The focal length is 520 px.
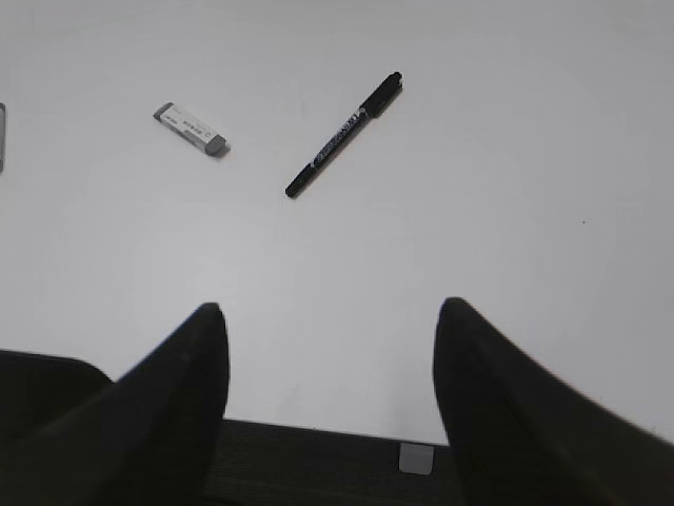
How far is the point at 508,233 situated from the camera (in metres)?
0.359

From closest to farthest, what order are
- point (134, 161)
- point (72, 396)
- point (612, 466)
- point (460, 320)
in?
point (612, 466) < point (460, 320) < point (72, 396) < point (134, 161)

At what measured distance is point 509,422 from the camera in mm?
79

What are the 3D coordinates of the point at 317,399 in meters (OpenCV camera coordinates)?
(-0.013, 0.098, 0.308)

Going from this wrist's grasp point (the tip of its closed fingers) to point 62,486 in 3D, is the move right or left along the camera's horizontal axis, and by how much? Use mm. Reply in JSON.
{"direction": "left", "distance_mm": 29}

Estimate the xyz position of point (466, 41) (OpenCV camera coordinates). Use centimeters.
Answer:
(10.7, -16.2, 43.8)

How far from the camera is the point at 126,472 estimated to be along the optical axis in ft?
0.212

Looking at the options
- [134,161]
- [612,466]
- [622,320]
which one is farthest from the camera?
[134,161]

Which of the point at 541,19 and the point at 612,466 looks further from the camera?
the point at 541,19

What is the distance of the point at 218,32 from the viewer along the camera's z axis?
17.17 inches

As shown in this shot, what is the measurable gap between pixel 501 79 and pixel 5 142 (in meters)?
0.383

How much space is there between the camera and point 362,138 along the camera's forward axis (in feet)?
1.287

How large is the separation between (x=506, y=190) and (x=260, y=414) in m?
0.227

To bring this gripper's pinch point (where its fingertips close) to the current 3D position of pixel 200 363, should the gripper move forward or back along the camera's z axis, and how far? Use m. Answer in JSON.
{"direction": "back", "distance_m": 0.023}

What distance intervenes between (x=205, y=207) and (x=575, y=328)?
258 millimetres

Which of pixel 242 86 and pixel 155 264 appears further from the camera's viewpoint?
pixel 242 86

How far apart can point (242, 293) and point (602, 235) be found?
24.9cm

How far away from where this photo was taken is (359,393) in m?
0.310

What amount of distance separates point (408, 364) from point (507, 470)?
24.3 cm

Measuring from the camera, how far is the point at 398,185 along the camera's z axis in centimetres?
37.5

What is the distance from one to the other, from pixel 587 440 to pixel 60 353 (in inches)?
12.75

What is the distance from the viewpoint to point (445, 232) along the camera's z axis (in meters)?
0.359

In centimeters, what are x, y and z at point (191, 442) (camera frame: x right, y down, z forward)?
(-2.7, 3.7, 9.4)

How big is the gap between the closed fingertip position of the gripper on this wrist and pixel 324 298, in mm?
215

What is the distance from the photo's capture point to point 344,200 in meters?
0.368

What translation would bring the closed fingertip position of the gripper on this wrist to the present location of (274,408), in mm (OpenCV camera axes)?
(-37, 77, 185)

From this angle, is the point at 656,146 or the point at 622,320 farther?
the point at 656,146
